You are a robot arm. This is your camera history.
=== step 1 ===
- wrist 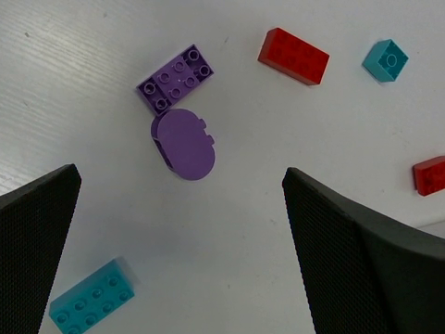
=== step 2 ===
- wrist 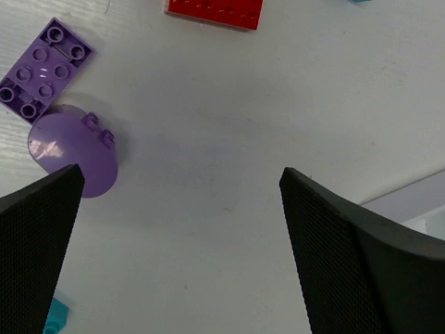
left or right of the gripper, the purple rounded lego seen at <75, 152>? Left, that's it.
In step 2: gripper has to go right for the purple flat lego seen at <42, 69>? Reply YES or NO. NO
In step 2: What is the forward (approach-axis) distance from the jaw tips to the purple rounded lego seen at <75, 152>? Approx. 0.052 m.
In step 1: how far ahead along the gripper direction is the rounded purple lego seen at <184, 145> Roughly 0.100 m ahead of the tips.
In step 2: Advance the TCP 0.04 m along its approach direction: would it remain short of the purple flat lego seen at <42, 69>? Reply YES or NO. YES
